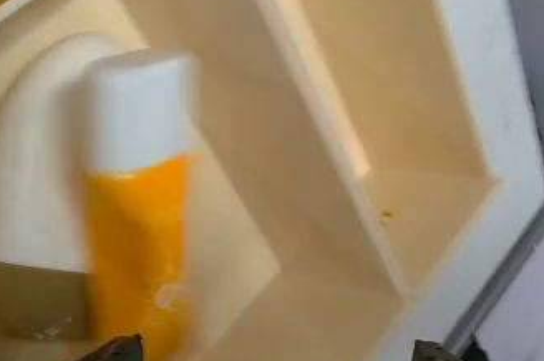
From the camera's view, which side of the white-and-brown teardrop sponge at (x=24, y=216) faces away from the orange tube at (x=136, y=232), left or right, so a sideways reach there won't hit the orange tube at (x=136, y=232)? left
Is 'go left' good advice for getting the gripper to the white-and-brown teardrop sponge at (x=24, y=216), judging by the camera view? yes
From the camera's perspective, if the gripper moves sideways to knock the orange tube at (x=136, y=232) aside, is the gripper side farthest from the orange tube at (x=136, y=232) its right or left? right
